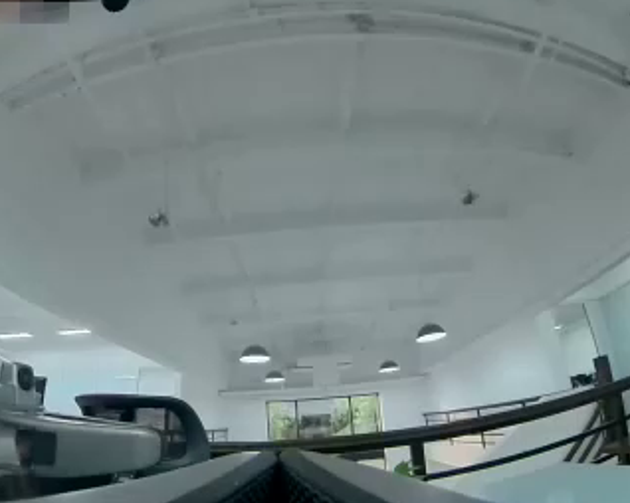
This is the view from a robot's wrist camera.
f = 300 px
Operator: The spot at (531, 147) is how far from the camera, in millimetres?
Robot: 3151 millimetres.
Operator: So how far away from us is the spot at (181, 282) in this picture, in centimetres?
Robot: 494.4 centimetres.
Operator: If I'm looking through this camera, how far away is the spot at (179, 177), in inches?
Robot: 124.4 inches.
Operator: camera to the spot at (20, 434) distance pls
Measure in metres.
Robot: 0.100 metres.
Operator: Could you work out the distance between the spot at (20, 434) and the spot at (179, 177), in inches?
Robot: 136.5 inches.
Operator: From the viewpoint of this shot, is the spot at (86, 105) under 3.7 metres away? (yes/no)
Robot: Yes.
